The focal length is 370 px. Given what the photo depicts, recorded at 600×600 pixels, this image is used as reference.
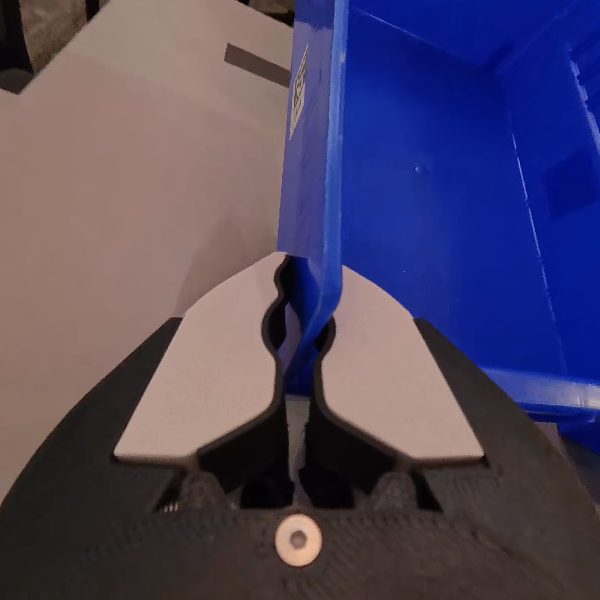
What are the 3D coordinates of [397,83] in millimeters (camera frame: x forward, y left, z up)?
(250, -67, 151)

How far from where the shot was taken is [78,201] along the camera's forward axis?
0.28 metres

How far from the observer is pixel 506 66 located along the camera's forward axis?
0.942 ft

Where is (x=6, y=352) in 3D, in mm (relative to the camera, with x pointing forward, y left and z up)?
(219, 173, -29)

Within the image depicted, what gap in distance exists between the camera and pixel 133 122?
0.34m

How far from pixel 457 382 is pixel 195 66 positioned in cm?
48.4

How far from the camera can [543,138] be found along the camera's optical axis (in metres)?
0.25

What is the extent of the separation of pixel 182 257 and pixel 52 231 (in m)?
0.09

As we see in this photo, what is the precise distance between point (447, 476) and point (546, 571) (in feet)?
0.05

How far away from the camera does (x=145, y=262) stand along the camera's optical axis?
0.28 metres

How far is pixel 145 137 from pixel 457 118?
0.893ft

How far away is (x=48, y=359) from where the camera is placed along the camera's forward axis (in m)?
0.23

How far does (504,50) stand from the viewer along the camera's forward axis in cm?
27.9

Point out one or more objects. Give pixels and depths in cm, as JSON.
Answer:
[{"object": "pale tabletop", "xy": [57, 226], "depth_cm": 26.8}, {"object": "blue box", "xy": [454, 178], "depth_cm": 24.1}]

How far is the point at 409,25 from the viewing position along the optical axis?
265 mm
